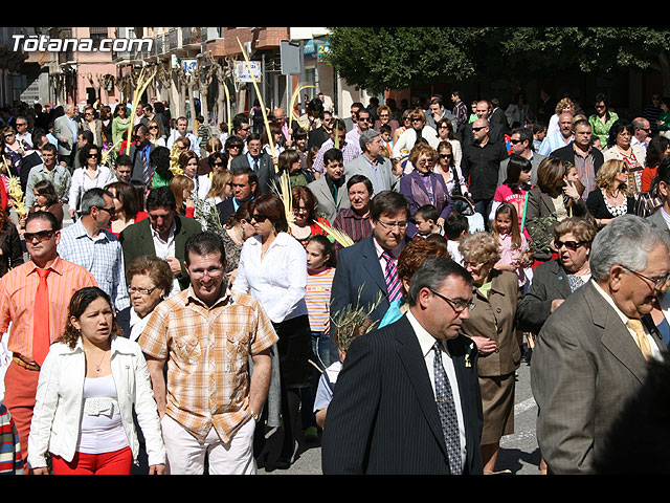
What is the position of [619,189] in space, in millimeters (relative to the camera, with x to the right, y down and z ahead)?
(2858, -626, 9789)

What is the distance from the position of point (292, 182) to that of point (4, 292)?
19.5 ft

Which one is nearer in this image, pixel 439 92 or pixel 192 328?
pixel 192 328

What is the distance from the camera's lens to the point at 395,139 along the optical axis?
53.2ft

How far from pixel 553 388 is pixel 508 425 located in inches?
106

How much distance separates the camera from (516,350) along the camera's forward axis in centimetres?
599

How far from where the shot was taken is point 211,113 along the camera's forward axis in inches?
1906

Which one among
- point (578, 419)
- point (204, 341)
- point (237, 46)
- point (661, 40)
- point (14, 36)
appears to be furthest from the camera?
point (14, 36)

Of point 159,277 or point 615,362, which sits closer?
point 615,362

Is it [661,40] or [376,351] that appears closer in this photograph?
[376,351]

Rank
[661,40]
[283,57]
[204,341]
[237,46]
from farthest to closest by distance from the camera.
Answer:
[237,46], [661,40], [283,57], [204,341]

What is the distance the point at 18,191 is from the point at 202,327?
763 cm

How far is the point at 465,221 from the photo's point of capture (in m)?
8.47

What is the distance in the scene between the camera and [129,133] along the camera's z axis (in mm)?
14062

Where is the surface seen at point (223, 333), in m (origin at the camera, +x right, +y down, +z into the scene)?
(-0.59, 0.44, 5.16)

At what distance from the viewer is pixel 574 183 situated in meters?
10.5

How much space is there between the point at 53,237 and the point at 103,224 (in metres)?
1.24

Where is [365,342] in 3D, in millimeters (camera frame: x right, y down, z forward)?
(117, 343, 3693)

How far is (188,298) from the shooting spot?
5238 millimetres

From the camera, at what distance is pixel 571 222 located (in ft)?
19.7

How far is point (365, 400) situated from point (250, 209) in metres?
3.60

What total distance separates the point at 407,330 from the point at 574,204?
6262 mm

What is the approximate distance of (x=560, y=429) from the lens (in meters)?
3.45
